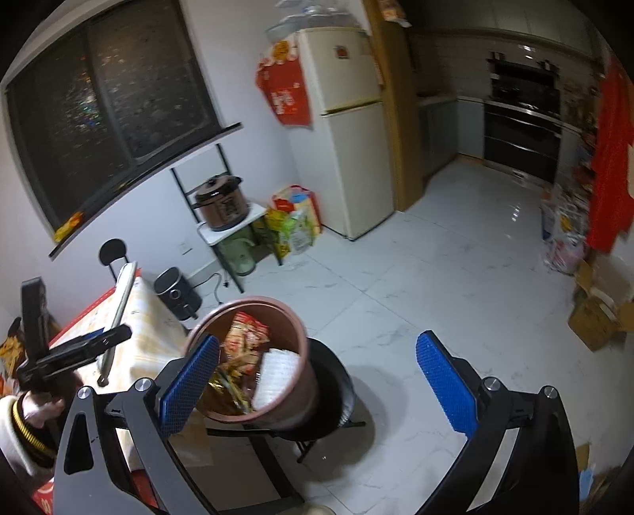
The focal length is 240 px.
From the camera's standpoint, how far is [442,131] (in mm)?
1894

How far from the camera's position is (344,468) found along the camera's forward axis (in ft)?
2.240

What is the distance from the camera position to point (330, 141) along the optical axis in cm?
118.1

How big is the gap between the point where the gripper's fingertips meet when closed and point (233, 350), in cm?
35.0

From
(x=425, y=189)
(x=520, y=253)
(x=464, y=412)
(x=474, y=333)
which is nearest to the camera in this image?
(x=464, y=412)

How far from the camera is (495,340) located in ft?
2.904

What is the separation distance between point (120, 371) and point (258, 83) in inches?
65.26

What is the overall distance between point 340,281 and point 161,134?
1.515 meters

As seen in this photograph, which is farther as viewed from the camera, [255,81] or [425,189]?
[425,189]

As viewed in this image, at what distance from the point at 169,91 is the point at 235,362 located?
1686mm

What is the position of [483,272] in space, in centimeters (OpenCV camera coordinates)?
(97.8, 5.3, 118.1)

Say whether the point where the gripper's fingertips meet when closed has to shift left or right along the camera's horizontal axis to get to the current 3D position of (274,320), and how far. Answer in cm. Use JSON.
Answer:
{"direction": "left", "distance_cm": 8.2}

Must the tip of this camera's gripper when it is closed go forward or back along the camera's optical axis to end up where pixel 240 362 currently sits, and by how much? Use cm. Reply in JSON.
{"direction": "forward", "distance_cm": 27.6}

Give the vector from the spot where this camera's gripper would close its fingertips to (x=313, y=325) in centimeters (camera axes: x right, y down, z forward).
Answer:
(-1.5, 28.2, 109.9)

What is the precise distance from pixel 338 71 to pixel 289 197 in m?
0.950

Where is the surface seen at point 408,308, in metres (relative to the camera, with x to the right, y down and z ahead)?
(0.471, 0.224, 1.162)

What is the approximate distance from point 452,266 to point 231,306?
1.267 m

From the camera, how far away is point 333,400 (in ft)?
1.772

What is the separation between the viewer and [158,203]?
50.25 inches

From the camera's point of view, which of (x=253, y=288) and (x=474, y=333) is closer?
(x=474, y=333)

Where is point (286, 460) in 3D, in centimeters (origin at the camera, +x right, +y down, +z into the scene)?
(-11.8, 79.3, 74.4)

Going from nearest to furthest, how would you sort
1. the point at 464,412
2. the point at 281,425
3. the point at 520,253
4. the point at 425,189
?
the point at 464,412, the point at 281,425, the point at 520,253, the point at 425,189

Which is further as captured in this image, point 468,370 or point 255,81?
point 255,81

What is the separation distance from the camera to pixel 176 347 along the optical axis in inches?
19.20

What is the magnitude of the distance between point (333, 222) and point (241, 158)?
77.8 cm

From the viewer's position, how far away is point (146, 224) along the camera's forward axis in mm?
1277

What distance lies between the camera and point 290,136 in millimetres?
1454
